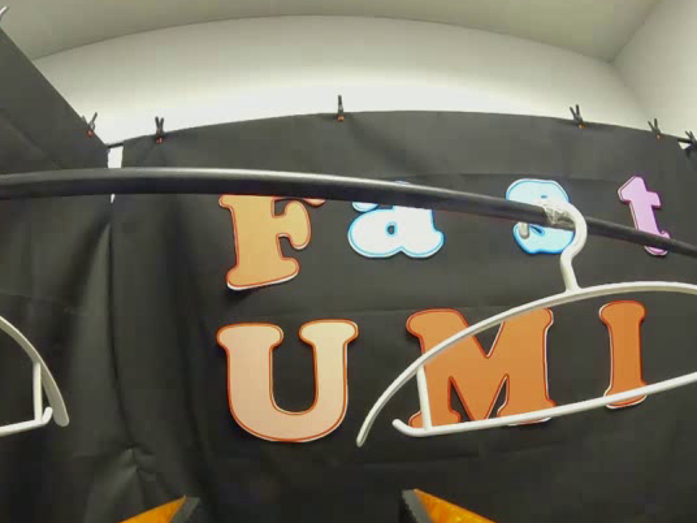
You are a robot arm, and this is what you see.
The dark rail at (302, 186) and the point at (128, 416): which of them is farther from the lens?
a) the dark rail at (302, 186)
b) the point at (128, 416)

b) the point at (128, 416)

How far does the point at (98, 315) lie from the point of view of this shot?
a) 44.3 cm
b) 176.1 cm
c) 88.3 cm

c) 88.3 cm

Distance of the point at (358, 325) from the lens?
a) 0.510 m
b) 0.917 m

b) 0.917 m

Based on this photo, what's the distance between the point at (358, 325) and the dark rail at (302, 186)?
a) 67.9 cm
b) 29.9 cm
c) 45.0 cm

a) 67.9 cm

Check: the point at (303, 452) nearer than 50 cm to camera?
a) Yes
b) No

b) No

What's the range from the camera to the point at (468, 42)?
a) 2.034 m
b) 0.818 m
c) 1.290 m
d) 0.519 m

a) 2.034 m

